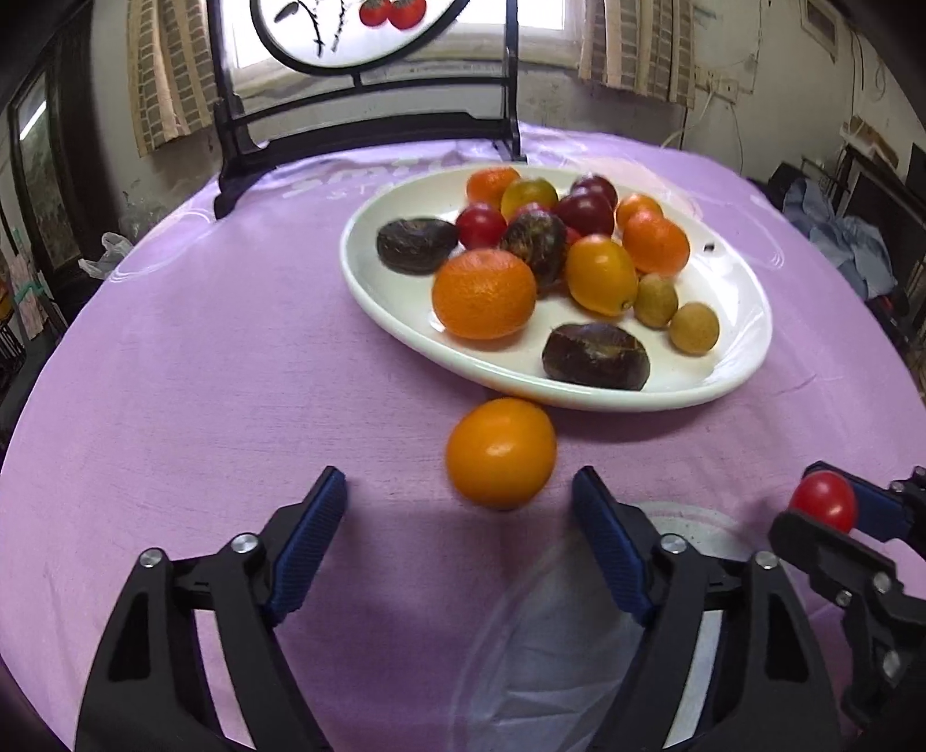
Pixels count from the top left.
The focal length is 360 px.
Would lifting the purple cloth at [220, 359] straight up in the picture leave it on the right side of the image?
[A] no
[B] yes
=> A
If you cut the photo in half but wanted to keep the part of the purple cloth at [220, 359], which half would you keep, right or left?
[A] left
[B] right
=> A
